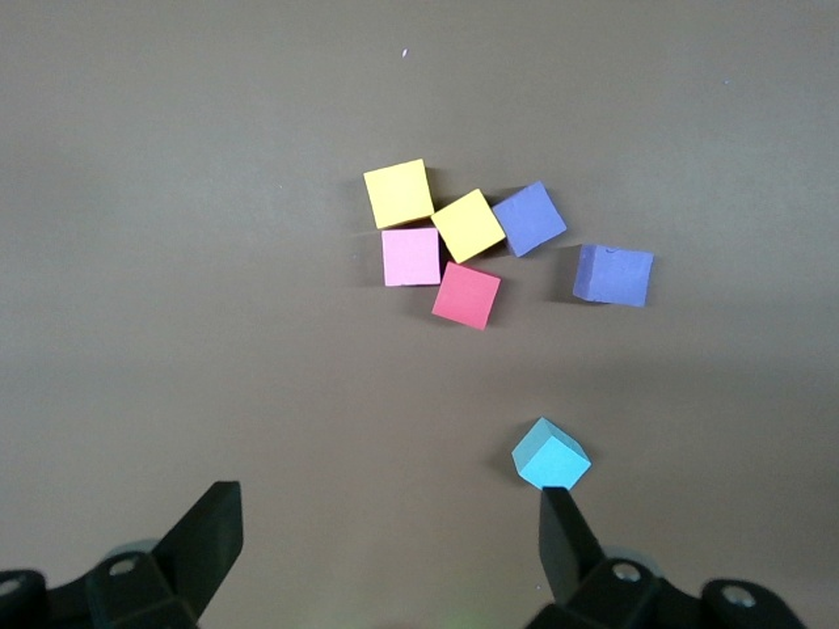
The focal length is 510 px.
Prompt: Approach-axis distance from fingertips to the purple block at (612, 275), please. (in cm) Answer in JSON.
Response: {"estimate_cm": 38.8}

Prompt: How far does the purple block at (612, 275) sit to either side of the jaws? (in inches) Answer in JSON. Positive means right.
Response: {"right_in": 8.4}

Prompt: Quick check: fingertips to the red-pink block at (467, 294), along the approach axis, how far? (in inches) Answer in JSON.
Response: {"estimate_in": 15.5}

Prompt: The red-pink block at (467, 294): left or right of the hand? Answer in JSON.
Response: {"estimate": "right"}

